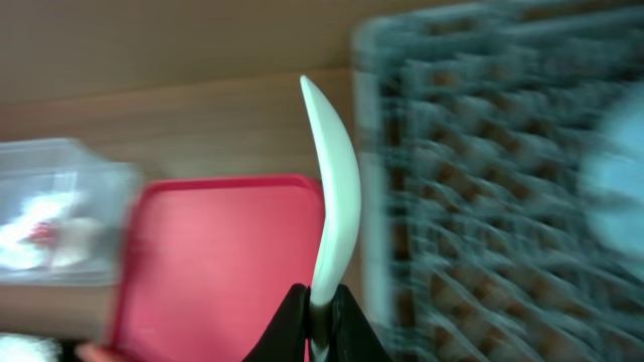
[INFO] proximity winner point <642, 108> vs point <83, 206>: point <642, 108>
[INFO] proximity winner point <302, 42> vs point <36, 214>: point <302, 42>
[INFO] proximity winner point <37, 309> vs point <495, 260>: point <495, 260>
[INFO] point <491, 143> depth (inches): 14.9
